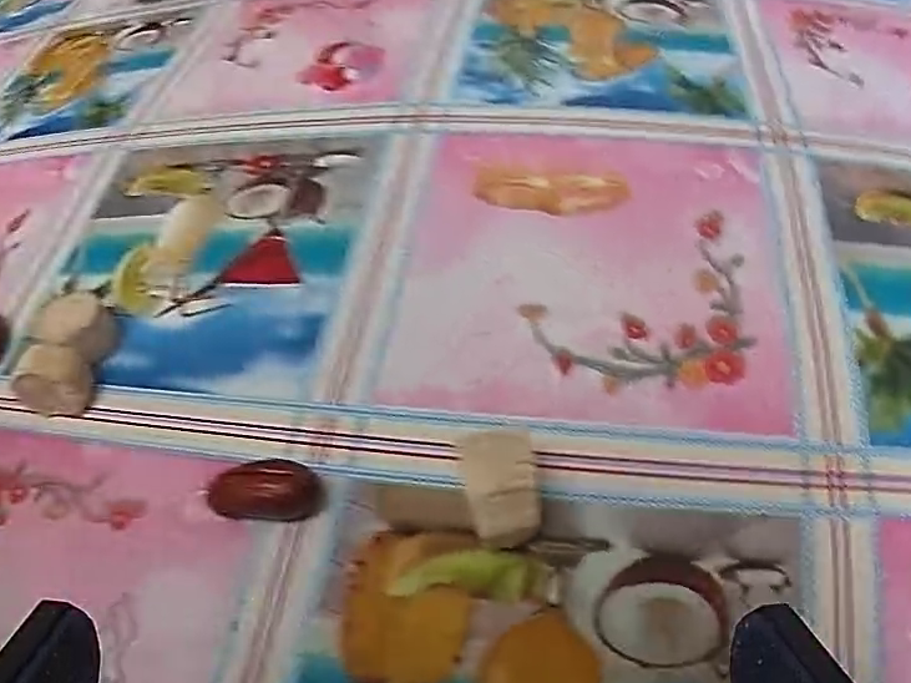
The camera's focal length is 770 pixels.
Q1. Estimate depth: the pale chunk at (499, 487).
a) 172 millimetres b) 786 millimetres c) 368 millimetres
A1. a

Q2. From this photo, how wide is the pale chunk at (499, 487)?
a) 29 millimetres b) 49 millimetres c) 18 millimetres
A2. c

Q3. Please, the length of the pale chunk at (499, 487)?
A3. 27 millimetres

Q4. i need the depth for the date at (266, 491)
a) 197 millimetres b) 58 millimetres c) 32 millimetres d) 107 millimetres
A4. a

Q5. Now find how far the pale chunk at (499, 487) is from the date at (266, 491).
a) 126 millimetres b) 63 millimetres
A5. b

